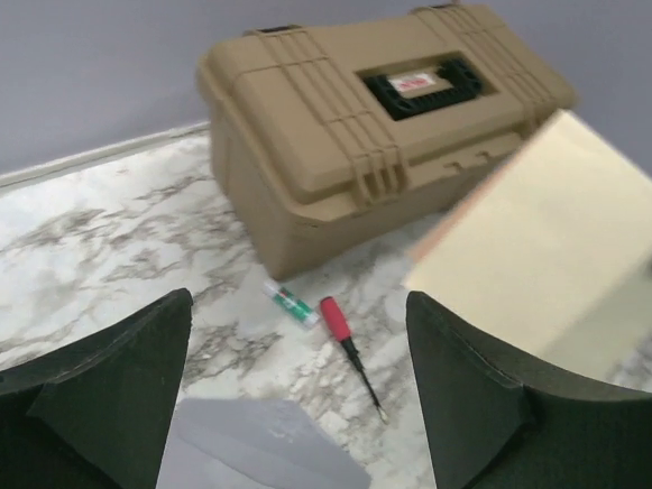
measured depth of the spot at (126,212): 56.4 cm.
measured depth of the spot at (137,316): 11.8 cm.
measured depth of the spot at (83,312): 48.6 cm.
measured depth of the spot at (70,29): 46.6 cm.
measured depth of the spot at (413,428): 51.5 cm.
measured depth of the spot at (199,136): 65.9 cm.
